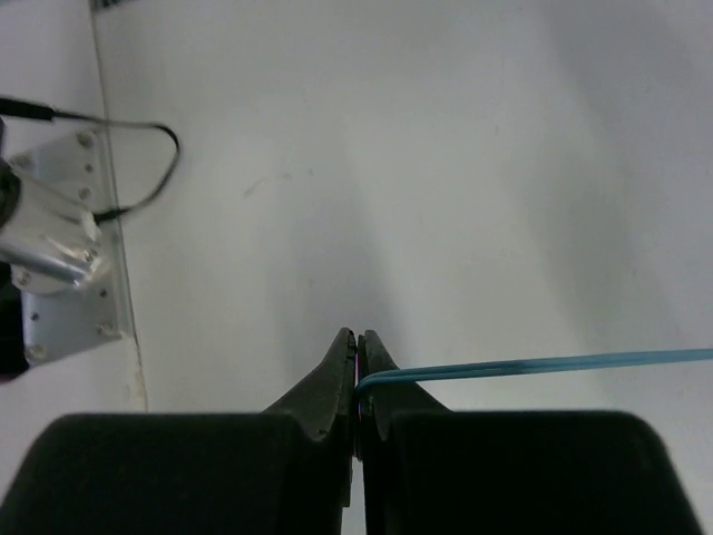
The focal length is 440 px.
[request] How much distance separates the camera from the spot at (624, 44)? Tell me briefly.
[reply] The range from the camera to the spot at (624, 44) is 0.347 m.
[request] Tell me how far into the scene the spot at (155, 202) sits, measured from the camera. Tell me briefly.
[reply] Measured from the camera, the spot at (155, 202) is 0.372 m away.
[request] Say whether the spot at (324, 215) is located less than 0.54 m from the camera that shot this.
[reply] Yes.
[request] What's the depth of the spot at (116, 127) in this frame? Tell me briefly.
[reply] The camera sees the spot at (116, 127) at a depth of 0.399 m.
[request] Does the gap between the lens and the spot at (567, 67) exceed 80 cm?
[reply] No.
